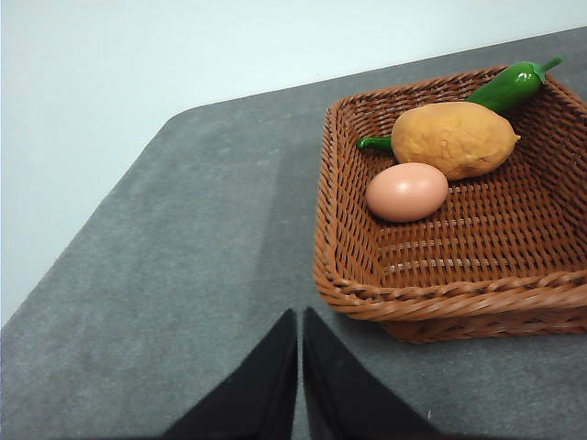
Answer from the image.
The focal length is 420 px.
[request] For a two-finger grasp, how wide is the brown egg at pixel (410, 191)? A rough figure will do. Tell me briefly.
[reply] Looks like 2 inches.
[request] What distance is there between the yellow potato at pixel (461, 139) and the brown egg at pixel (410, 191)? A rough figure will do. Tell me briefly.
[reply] That's roughly 2 inches.
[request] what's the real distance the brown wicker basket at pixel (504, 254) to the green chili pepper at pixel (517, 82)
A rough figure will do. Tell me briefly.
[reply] ~6 inches
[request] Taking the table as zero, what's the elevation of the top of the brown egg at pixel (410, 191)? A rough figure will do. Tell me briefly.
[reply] It reaches 2 inches.
